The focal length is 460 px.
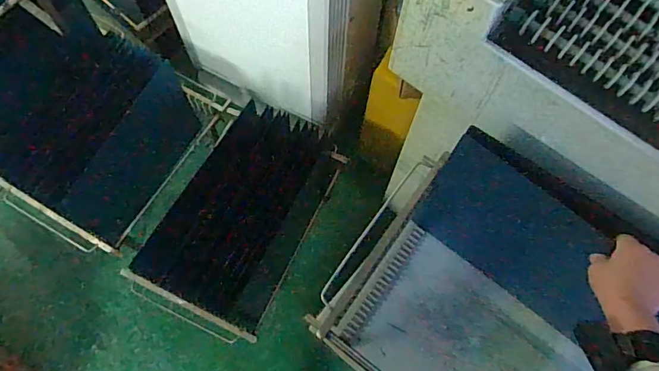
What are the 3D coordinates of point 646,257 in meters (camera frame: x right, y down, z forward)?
(0.439, 0.100, 0.634)

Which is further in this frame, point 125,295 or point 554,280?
point 125,295

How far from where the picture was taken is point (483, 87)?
77.4cm

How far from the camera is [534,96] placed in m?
0.70

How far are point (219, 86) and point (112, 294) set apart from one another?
86.7 centimetres

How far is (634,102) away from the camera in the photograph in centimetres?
72.2

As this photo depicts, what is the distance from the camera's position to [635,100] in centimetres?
72.1

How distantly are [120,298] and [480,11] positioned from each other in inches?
56.68

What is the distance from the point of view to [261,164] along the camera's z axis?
1.50m

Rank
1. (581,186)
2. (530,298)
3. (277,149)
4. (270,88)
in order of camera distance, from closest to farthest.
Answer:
(581,186) < (530,298) < (277,149) < (270,88)

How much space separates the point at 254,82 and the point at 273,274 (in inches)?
27.97

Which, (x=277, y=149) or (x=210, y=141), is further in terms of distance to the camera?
(x=210, y=141)

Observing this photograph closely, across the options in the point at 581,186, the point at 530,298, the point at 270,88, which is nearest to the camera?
the point at 581,186

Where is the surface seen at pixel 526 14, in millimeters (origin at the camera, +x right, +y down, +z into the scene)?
(323, -281, 753)

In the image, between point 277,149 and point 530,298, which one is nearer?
point 530,298

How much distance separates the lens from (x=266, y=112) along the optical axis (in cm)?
146.0

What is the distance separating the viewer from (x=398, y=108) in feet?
4.83

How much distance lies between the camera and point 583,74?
72.5cm

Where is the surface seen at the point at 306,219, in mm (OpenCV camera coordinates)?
(-75, 113, 1508)

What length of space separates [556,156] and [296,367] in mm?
1062

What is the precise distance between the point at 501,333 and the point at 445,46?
2.238 ft

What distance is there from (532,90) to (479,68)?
9.2 centimetres

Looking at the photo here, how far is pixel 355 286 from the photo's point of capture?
32.83 inches
